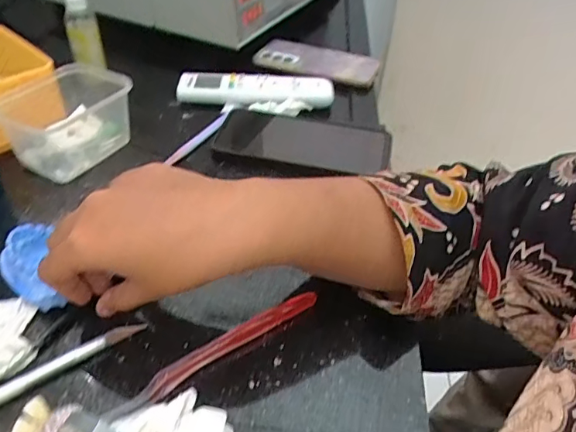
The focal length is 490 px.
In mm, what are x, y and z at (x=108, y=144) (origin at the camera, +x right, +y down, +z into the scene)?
(-165, -66, 448)

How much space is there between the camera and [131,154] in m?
0.47

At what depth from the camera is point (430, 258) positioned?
0.30 metres

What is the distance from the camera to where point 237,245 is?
259mm

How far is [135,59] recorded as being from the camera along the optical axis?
689 mm

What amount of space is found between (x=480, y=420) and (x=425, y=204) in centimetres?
47.6

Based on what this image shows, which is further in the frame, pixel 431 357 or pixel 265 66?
pixel 265 66

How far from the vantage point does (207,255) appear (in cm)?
26.0

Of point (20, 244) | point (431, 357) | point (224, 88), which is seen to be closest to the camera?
point (20, 244)

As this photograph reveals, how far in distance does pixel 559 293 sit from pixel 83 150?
38.0 cm

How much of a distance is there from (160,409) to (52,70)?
332 millimetres

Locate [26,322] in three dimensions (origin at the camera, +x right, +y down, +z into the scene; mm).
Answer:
(-166, 68, 310)

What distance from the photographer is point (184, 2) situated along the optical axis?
24.44 inches

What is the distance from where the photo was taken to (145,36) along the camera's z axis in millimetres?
666

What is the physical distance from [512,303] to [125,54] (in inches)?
24.08

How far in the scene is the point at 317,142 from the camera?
502mm

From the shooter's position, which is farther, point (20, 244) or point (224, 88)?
point (224, 88)

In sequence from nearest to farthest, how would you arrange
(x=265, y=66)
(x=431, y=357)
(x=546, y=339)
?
(x=546, y=339) < (x=431, y=357) < (x=265, y=66)

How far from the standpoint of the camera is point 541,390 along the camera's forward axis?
0.718 ft

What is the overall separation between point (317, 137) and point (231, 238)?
26.3 centimetres

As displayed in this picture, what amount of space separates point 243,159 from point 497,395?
0.47 metres

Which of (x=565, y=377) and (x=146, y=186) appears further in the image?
(x=146, y=186)

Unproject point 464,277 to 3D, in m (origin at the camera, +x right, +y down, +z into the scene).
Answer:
(0.116, 0.041, 0.323)
